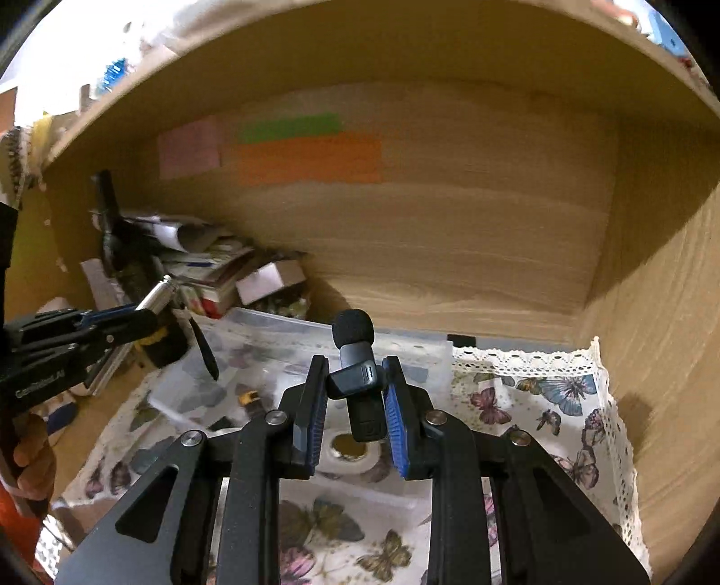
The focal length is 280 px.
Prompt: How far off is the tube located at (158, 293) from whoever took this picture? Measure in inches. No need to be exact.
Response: roughly 6 inches

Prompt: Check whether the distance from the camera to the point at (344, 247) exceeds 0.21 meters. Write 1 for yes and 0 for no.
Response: 1

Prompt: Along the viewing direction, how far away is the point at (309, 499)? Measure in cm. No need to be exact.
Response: roughly 19 centimeters

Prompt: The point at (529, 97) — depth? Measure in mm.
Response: roughly 201 millimeters

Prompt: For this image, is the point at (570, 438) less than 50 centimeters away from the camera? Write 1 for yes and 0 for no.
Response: 1

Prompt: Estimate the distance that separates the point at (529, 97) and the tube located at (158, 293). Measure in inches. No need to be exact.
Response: roughly 16 inches

